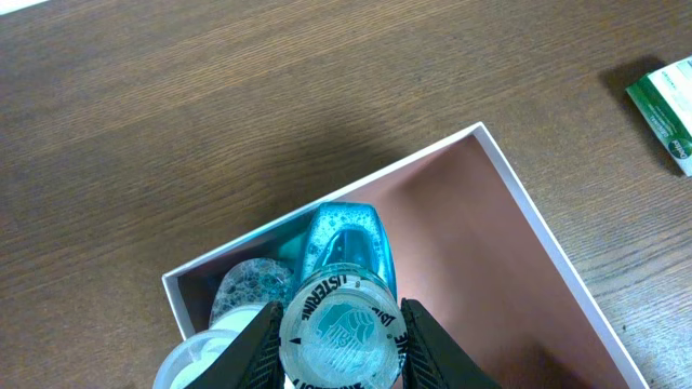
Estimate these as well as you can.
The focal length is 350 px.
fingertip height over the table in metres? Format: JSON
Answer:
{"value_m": 0.175}
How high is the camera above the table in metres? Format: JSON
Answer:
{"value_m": 0.275}
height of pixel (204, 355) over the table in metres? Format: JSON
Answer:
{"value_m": 0.162}
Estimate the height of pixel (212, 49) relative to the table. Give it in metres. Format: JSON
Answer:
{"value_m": 0.000}
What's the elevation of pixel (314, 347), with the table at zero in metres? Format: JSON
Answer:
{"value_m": 0.192}
